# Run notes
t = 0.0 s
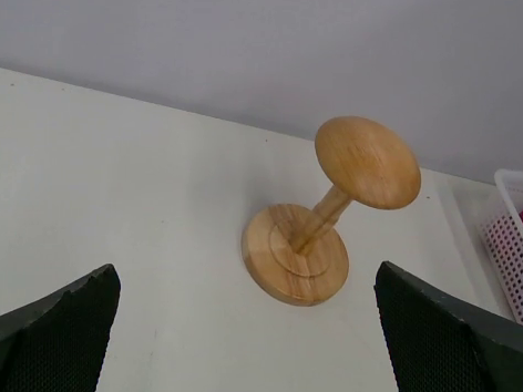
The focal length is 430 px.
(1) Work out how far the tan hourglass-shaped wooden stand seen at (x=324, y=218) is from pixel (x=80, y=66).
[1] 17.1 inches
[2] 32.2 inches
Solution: [1] 17.1 inches
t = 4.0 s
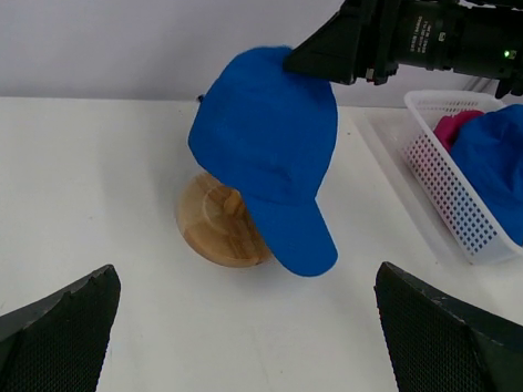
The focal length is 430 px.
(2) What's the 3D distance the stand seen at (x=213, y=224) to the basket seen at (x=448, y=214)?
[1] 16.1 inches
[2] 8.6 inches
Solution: [1] 16.1 inches
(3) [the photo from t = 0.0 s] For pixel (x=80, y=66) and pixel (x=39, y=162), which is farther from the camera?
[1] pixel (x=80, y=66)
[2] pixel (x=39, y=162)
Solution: [1] pixel (x=80, y=66)
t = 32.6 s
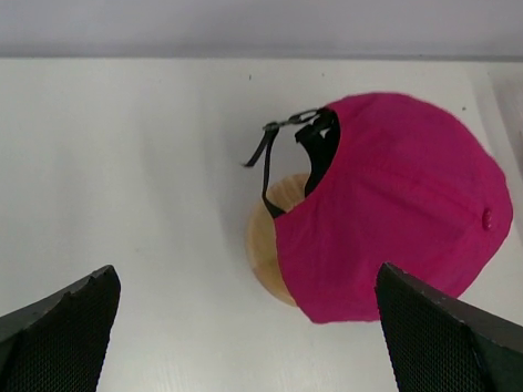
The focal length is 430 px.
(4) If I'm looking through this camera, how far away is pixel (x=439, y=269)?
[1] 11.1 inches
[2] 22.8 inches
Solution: [1] 11.1 inches
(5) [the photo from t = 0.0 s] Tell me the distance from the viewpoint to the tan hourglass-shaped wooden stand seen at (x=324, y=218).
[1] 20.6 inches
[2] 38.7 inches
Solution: [1] 20.6 inches
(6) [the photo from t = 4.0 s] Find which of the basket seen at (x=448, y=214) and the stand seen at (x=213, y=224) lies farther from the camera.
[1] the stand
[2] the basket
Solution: [2] the basket
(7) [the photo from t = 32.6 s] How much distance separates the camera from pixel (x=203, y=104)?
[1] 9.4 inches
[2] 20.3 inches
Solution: [2] 20.3 inches
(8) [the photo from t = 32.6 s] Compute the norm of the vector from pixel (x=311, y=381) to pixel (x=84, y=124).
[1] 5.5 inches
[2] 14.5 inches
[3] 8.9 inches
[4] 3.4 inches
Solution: [2] 14.5 inches
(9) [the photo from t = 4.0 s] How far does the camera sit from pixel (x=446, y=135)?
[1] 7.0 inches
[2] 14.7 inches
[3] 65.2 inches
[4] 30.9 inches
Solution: [4] 30.9 inches
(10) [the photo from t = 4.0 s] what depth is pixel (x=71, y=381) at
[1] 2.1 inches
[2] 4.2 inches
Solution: [2] 4.2 inches
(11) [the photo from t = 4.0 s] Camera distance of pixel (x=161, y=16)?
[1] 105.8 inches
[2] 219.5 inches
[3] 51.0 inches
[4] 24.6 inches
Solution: [4] 24.6 inches
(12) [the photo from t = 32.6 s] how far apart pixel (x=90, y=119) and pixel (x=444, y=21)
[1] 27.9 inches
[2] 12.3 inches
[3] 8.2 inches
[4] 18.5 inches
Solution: [4] 18.5 inches
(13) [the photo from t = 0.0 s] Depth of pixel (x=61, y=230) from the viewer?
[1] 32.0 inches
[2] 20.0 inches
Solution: [2] 20.0 inches
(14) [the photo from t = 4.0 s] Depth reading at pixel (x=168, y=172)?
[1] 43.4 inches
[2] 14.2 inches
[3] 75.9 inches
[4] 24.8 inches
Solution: [4] 24.8 inches
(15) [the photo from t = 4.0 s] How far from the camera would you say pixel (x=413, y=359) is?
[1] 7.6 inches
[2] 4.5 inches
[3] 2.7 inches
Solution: [2] 4.5 inches
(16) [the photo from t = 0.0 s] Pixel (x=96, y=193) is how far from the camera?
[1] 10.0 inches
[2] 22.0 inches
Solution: [2] 22.0 inches
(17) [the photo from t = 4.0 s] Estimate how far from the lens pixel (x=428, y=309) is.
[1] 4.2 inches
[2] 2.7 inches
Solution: [1] 4.2 inches
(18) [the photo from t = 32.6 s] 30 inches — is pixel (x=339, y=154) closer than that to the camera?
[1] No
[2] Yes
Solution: [2] Yes
